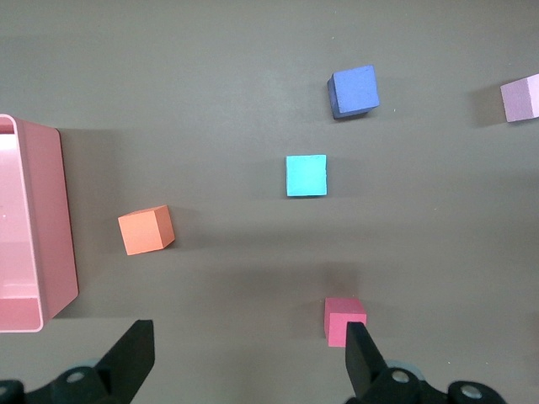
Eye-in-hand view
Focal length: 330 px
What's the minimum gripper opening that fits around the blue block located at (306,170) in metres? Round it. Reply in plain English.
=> Width-wise, the blue block located at (306,170) comes in at 0.06 m.
